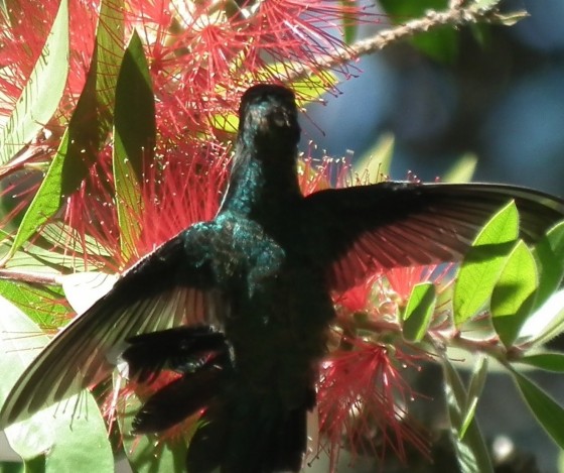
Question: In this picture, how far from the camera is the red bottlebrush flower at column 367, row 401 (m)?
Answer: 0.364 m

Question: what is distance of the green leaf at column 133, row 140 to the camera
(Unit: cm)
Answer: 33.6 cm

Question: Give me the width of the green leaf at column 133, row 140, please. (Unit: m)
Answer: 0.008 m

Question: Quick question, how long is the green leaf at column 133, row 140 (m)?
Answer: 0.047 m

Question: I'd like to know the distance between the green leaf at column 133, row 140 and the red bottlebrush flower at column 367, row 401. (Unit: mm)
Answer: 82 mm

